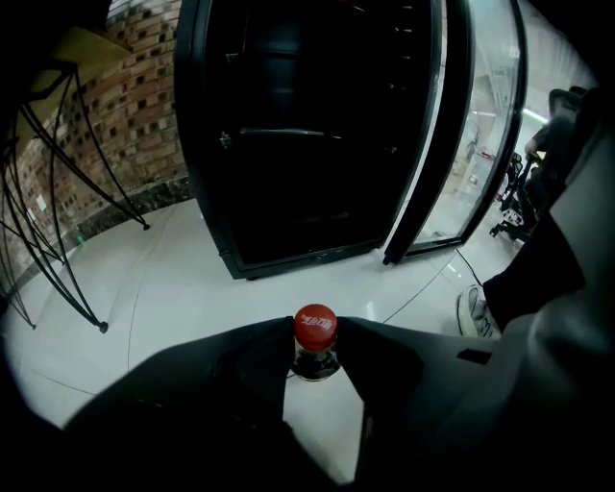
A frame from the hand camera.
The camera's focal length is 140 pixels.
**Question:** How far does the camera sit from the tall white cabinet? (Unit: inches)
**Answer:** no tall white cabinet in this image

